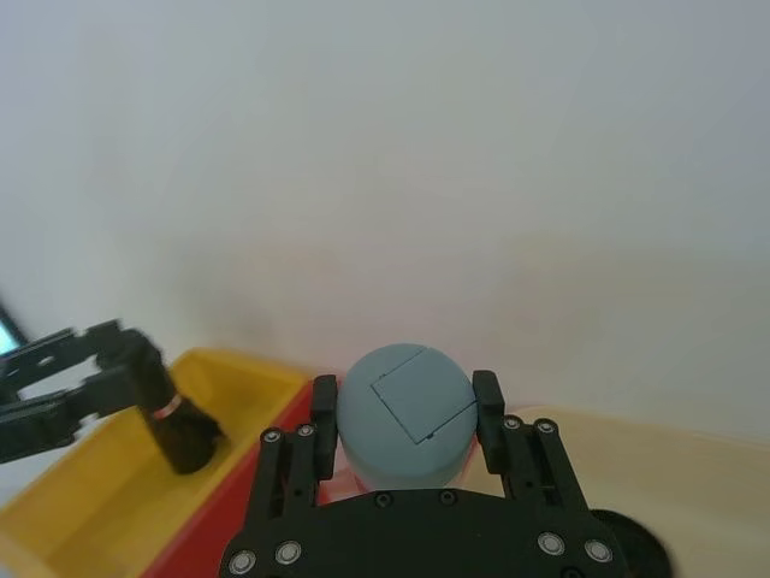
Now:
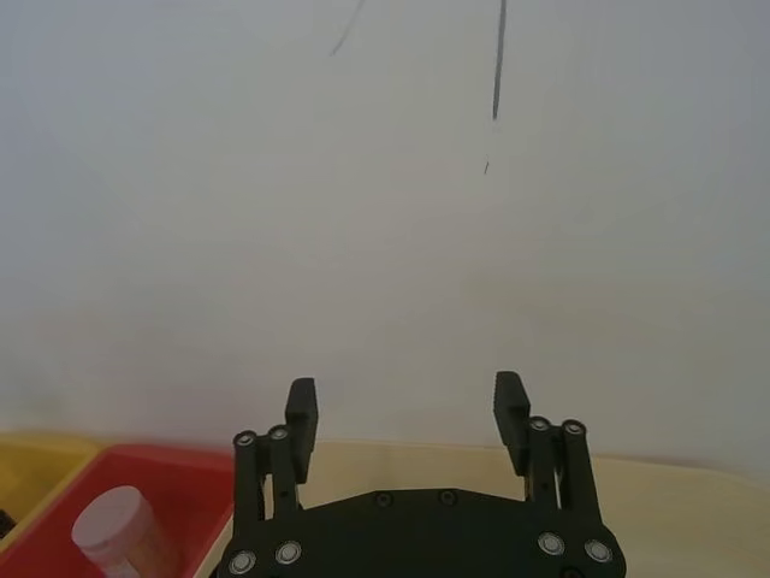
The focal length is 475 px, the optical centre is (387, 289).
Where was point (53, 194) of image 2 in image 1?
[328, 128]
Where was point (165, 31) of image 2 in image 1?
out of view
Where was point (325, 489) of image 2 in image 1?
hidden
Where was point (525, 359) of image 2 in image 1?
out of view
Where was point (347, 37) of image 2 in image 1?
out of view
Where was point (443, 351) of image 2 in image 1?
[743, 340]
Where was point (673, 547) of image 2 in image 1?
out of view
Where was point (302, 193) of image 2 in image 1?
[638, 150]
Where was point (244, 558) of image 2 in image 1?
on the gripper
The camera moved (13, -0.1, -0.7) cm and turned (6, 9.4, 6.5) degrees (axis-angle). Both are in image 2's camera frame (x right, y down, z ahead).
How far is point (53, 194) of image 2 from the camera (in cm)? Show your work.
Same point in image 1: (328, 128)
Lens distortion: small
Corrected for the turn = (328, 128) rotated by (-6, -9.4, -6.5) degrees = (234, 189)
Disparity in x = 234 - 53 = 181 px
Pixels from centre = 234 - 387 = -153 px
Depth = (focal length * move right - pixels from centre * move ahead) / disparity = (475 * 13 - (-153) * (-0.7)) / 181 = (6175 - 107.1) / 181 = 6067.9 / 181 = 33.5 cm
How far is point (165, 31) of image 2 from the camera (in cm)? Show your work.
Same point in image 1: out of view, so can't triangulate
Estimated depth ≈ 24.8 cm
